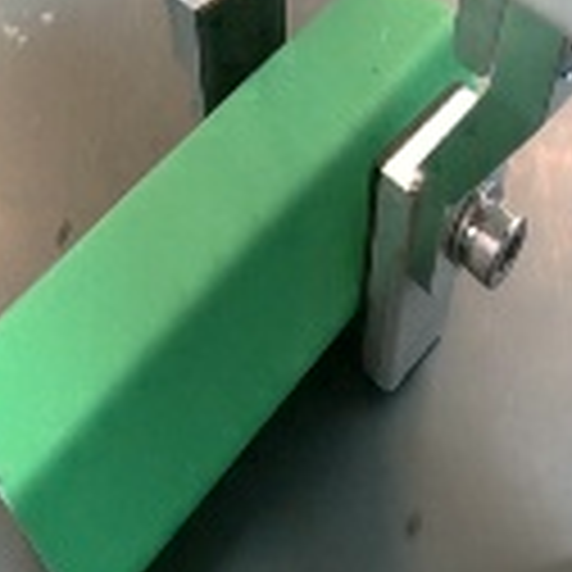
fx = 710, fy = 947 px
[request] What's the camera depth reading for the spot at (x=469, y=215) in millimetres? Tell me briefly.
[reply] Maybe 126 mm.
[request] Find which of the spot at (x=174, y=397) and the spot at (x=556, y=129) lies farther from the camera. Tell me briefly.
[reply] The spot at (x=556, y=129) is farther.
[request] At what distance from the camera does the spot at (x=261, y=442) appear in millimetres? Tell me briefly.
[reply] Looks like 135 mm.
